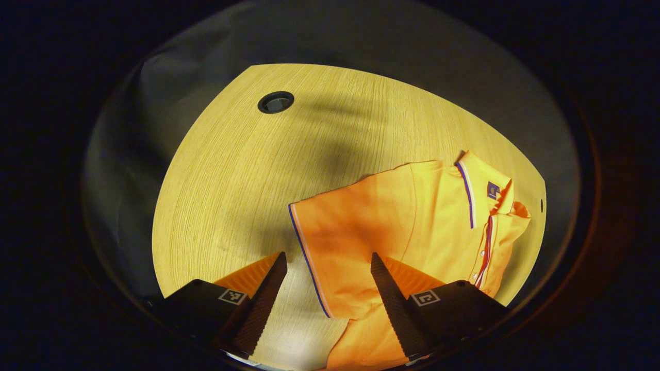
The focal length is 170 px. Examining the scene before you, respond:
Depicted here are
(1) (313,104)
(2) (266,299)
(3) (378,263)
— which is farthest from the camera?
(1) (313,104)

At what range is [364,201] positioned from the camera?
0.601 ft

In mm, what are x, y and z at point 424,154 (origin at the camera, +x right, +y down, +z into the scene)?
(135, -55, 205)

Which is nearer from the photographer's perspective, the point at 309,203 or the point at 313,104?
the point at 309,203

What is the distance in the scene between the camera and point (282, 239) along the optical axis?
0.172 metres

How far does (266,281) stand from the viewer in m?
0.095

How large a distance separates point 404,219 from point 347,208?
0.071 metres

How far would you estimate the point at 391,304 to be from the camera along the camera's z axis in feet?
0.256

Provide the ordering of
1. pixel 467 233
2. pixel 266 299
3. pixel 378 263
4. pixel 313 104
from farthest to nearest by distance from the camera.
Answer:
pixel 313 104, pixel 467 233, pixel 378 263, pixel 266 299

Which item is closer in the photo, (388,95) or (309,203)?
(309,203)

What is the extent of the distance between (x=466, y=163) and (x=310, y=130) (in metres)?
0.246

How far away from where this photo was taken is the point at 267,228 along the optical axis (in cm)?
17.4

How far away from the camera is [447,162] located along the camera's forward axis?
204 mm

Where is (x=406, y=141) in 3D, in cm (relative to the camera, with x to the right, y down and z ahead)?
(10.8, -7.6, 21.0)

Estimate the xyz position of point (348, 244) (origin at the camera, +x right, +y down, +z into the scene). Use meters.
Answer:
(0.019, 0.069, 0.170)

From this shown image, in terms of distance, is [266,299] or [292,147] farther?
[292,147]

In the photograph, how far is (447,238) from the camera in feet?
0.561

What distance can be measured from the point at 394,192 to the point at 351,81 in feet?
0.802

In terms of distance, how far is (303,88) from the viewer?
0.782ft

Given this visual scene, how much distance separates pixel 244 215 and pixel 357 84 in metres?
0.304

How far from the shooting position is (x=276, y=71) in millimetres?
259

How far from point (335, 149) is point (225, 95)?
28.6 cm

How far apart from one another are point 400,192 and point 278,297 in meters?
0.210
